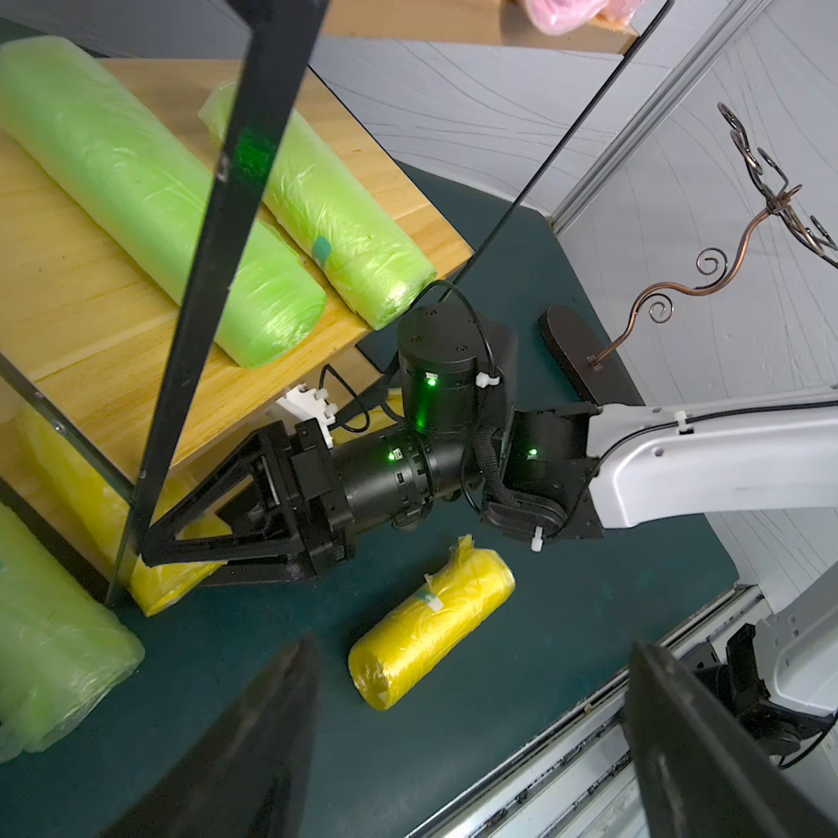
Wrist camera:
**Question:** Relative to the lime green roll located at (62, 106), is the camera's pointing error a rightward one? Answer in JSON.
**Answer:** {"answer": "yes"}

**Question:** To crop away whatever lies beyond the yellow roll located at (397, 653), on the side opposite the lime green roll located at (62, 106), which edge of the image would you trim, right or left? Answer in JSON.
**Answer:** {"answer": "right"}

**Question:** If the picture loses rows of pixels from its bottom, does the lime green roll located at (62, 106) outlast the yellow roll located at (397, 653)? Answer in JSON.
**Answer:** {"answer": "yes"}

